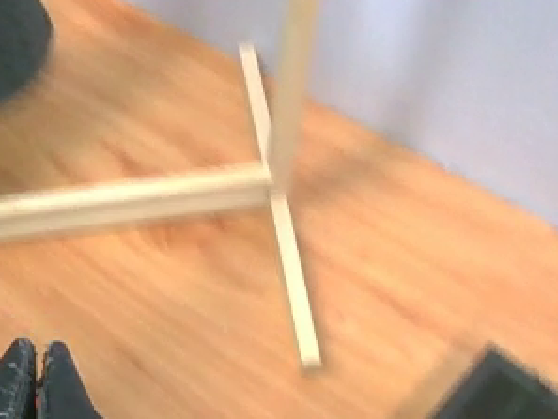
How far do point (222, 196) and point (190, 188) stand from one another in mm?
27

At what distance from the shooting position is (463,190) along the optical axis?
0.648 m

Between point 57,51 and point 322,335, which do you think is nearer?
point 322,335

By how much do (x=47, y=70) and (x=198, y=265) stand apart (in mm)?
232

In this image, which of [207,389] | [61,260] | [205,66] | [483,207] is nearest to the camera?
[207,389]

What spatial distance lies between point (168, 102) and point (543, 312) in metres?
0.317

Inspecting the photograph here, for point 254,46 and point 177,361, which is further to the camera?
point 254,46

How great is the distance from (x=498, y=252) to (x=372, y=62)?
0.527 ft

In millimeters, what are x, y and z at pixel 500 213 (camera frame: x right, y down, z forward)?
(153, 4, 640)

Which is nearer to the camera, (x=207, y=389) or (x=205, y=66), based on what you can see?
(x=207, y=389)

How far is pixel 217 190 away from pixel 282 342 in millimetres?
116

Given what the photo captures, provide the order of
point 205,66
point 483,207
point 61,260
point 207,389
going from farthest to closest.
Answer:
point 205,66 > point 483,207 > point 61,260 > point 207,389

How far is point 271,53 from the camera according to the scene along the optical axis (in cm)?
67.3

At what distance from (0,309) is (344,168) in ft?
0.927

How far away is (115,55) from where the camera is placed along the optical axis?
69.9 cm

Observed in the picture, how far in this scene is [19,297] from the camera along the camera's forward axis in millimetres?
573

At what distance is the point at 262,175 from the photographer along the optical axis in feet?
1.932

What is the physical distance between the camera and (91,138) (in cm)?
65.2

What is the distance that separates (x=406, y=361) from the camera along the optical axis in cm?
57.4

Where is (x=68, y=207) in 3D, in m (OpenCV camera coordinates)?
(-0.151, -0.002, 0.569)

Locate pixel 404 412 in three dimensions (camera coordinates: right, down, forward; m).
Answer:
(0.078, 0.132, 0.556)

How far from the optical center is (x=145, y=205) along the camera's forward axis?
588 millimetres

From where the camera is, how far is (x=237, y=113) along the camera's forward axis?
671 millimetres
